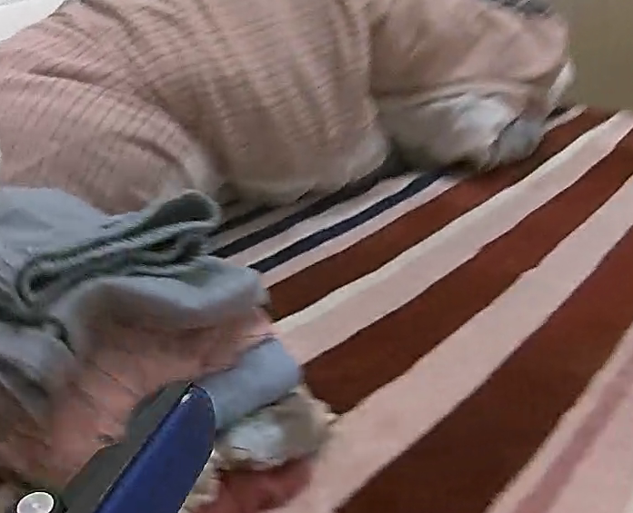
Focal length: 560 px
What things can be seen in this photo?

A striped cloth covering a surface, a large bundle of pinkish ribbed fabric, a heap of grey, pink and blue cloth, and part of a blue and black gripper.

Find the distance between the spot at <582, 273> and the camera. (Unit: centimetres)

54 centimeters

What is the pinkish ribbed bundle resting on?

On the striped cloth.

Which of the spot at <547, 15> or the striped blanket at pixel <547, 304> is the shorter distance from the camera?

The striped blanket at pixel <547, 304>

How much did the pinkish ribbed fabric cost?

The photo can't tell us what the fabric cost.

